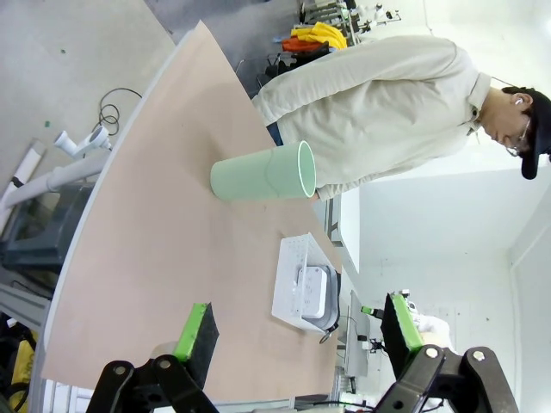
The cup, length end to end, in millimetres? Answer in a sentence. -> I'd guess 174 mm.
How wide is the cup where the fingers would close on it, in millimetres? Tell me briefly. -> Approximately 75 mm.
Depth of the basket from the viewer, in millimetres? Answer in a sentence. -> The camera is 721 mm from the basket.
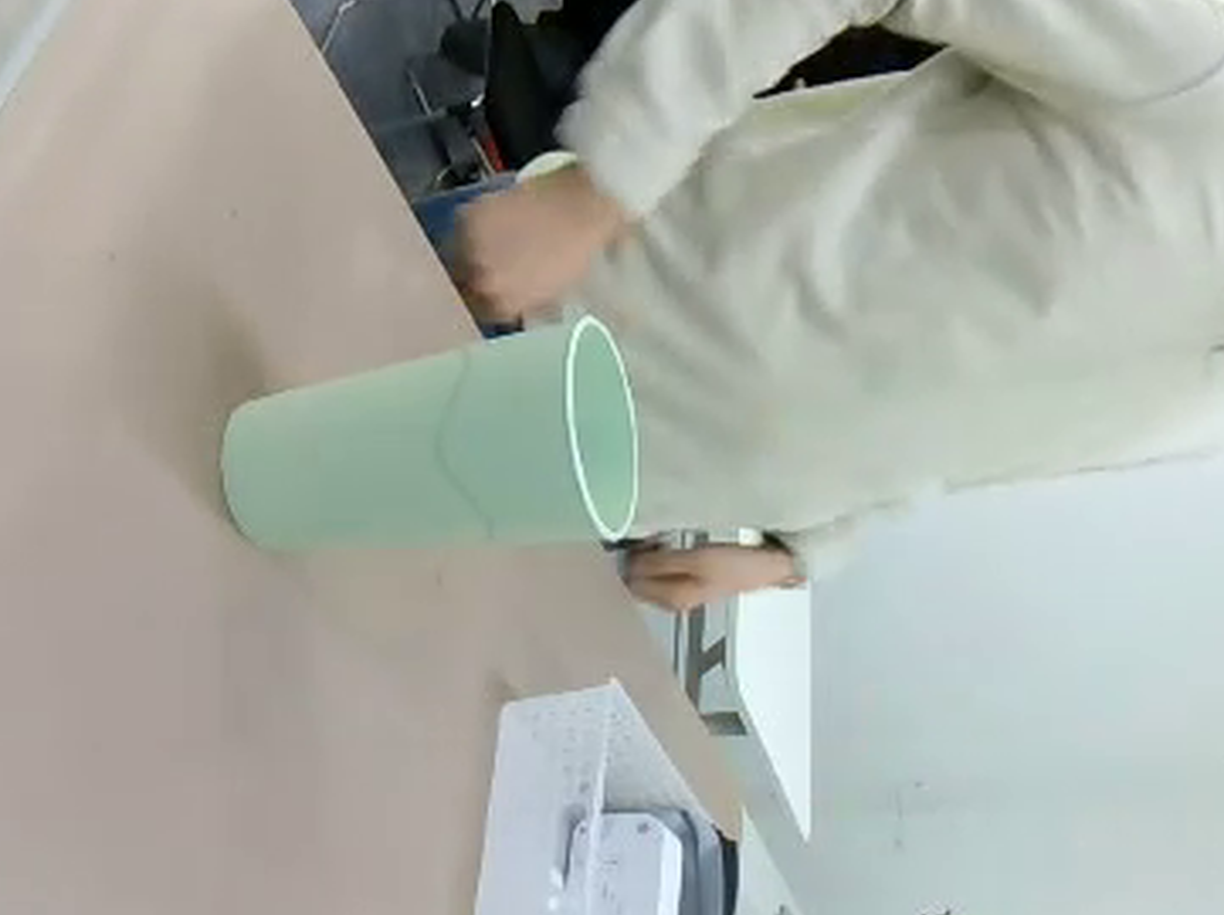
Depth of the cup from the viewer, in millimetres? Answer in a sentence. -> The camera is 457 mm from the cup.
